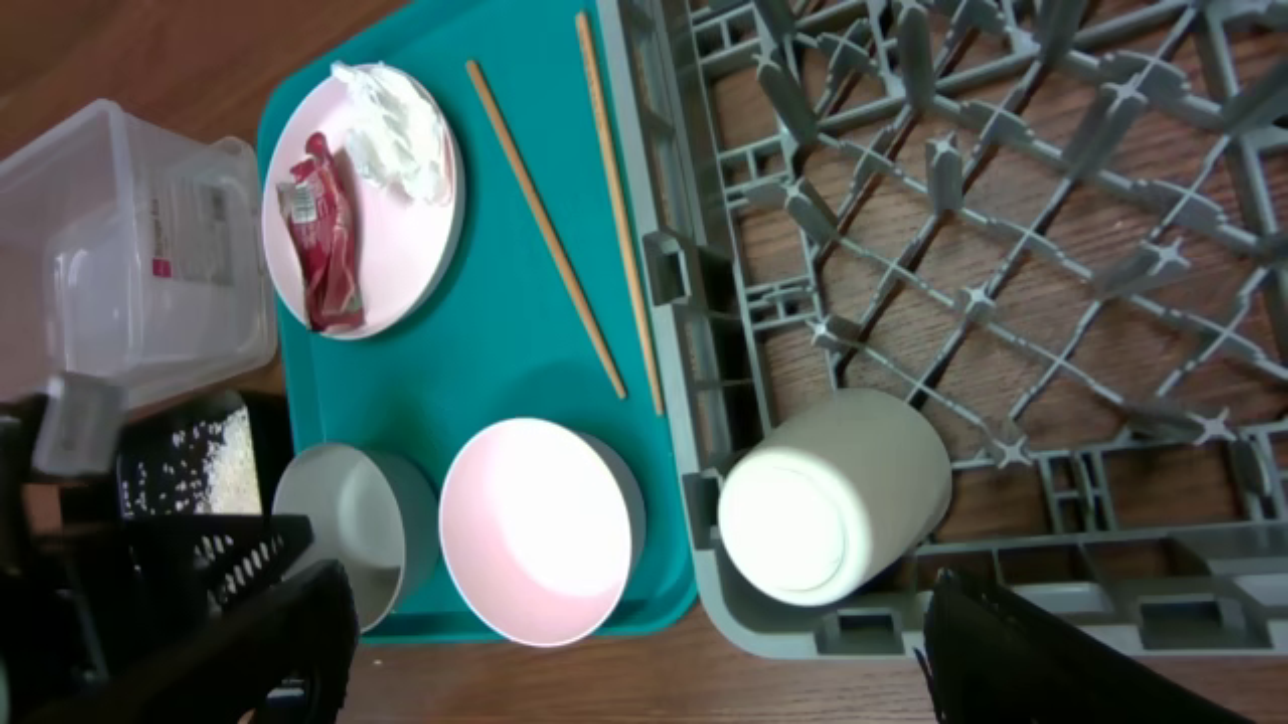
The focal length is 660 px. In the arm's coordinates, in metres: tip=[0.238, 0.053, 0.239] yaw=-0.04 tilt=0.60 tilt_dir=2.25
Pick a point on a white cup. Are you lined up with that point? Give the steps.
White cup: at (838, 491)
Going straight down, the gripper lands at: (805, 468)
Gap right in the picture ≈ 0.010 m
Gap up in the picture ≈ -0.007 m
Picture right, in the arm's axes = (cos(yaw), sin(yaw)) = (cos(-0.04), sin(-0.04)) = (0.999, -0.040)
Picture up, in the arm's axes = (-sin(yaw), cos(yaw)) = (0.040, 0.999)
Move = gap right · picture right + gap up · picture up = 0.010 · (0.999, -0.040) + (-0.007) · (0.040, 0.999) = (0.010, -0.007) m
Target = tip + move = (0.238, 0.053) + (0.010, -0.007) = (0.248, 0.046) m
Distance to move = √(0.010² + (-0.007)²) = 0.012 m
Lined up (within 0.02 m)? 0.012 < 0.02, so yes
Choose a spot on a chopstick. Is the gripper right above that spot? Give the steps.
Chopstick: at (471, 67)
Going straight down, the gripper lands at: (805, 468)
Gap right in the picture ≈ -0.233 m
Gap up in the picture ≈ 0.225 m
Picture right, in the arm's axes = (cos(yaw), sin(yaw)) = (cos(-0.04), sin(-0.04)) = (0.999, -0.040)
Picture up, in the arm's axes = (-sin(yaw), cos(yaw)) = (0.040, 0.999)
Move = gap right · picture right + gap up · picture up = -0.233 · (0.999, -0.040) + 0.225 · (0.040, 0.999) = (-0.224, 0.234) m
Target = tip + move = (0.238, 0.053) + (-0.224, 0.234) = (0.014, 0.287) m
Distance to move = √((-0.224)² + 0.234²) = 0.324 m
Lined up (within 0.02 m)? 0.324 ≥ 0.02, so no
